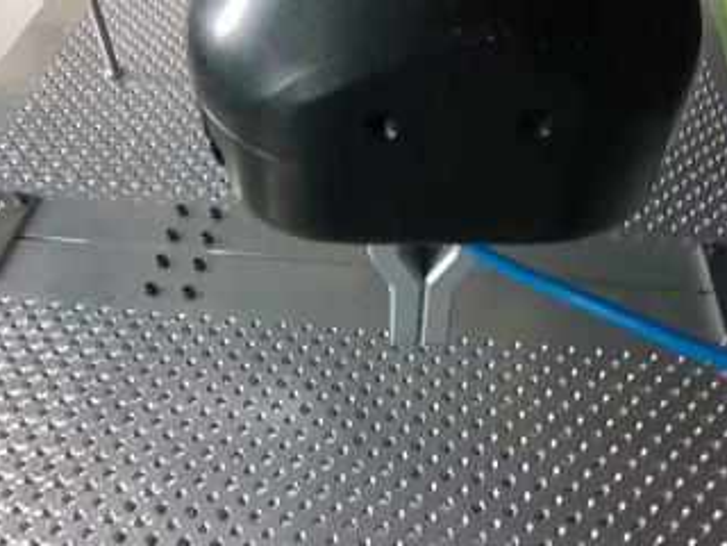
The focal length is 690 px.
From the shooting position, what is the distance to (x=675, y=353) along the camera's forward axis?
514 millimetres

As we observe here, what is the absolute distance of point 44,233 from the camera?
593mm

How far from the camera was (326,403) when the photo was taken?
0.486 m

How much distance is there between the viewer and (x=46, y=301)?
0.545 m

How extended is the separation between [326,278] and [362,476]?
17.4 cm

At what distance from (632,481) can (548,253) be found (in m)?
0.204

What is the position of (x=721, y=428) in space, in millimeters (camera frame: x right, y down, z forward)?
(247, 108, 473)

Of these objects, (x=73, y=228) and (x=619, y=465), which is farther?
(x=73, y=228)

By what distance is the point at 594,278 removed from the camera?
0.564 m

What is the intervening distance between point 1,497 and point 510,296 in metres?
0.386

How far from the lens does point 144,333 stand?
1.720 ft

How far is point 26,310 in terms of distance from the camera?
1.764 ft

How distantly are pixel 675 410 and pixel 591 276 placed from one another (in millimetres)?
129

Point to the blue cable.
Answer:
[616,312]

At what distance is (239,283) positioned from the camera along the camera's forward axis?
0.558 meters

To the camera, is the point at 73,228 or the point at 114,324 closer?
the point at 114,324

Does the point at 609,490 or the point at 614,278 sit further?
the point at 614,278

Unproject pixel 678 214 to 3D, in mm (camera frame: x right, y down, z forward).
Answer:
(278, -51, 612)
